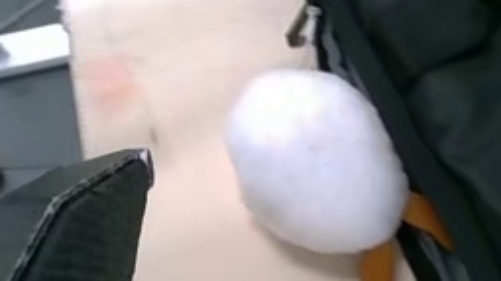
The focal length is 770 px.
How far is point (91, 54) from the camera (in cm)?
35.6
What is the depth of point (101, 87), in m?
0.34
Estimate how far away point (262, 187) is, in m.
0.28
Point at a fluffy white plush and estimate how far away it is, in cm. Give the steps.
Position in the image: (321, 179)
Endpoints: (274, 72), (352, 252)
Size in pixels = √((352 − 274)² + (252 − 72)²) = 196 px
True size ≈ 7.5 cm
Depth = focal length × true size / size in pixels = 770 × 7.5 / 196 = 29.5 cm
